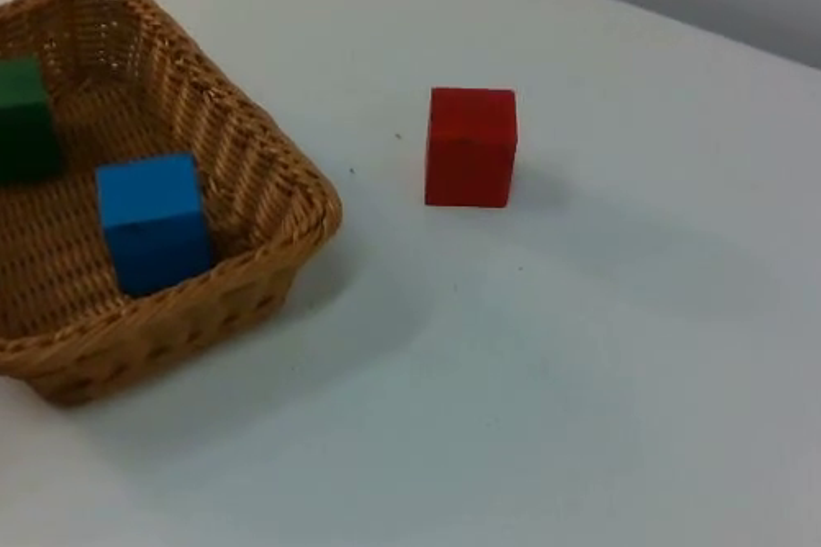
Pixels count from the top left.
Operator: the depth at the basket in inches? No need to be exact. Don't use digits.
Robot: Twenty inches
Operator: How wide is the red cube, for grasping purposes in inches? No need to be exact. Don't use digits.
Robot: Two inches
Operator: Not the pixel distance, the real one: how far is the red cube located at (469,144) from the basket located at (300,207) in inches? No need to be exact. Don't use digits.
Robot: Four inches
